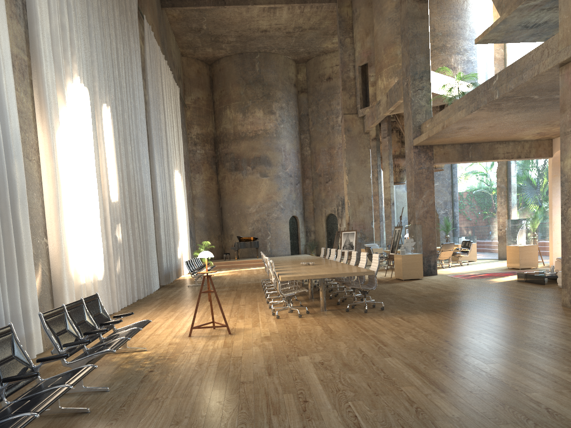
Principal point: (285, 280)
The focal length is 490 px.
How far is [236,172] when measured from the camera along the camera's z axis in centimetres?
2761

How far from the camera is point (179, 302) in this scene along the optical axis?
468 inches

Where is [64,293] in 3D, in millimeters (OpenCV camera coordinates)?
(-3372, 210, 7475)

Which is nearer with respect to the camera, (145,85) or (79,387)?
(79,387)

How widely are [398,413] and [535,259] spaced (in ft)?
42.9

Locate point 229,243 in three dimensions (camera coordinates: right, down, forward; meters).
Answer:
(-3.26, -2.15, 28.55)

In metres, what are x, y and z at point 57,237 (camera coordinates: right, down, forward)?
(-3.44, -0.65, 7.38)

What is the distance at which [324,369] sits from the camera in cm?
522

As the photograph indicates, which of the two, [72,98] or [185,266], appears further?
[185,266]

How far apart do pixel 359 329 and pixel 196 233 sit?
21494 millimetres

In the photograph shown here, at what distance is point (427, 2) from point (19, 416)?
50.0 feet

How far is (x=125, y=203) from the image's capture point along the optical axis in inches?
452

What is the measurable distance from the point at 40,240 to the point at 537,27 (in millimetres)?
12218

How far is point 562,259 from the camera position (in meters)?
8.07

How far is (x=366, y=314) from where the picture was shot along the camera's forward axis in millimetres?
8568

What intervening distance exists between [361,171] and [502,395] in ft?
59.6

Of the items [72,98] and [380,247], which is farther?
[380,247]

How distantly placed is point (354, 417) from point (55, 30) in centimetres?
764

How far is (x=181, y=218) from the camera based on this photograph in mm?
20662

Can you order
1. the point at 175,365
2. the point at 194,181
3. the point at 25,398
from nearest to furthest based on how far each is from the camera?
the point at 25,398, the point at 175,365, the point at 194,181

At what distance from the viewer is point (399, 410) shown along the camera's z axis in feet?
12.8

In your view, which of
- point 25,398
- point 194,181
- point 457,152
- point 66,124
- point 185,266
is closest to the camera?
point 25,398

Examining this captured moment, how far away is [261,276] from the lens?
18305 mm
